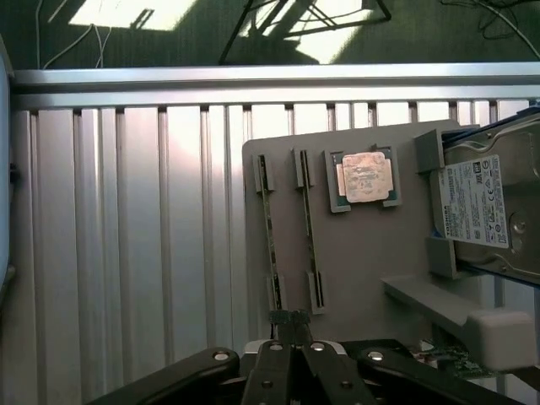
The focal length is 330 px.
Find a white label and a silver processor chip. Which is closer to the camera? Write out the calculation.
White label: at (471, 185), depth ≈ 24.5 cm
Silver processor chip: at (366, 169), depth ≈ 29.6 cm
Depths: 24.5 < 29.6
Answer: white label
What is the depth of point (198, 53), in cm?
116.0
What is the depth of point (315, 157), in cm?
30.8
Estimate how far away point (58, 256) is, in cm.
30.9
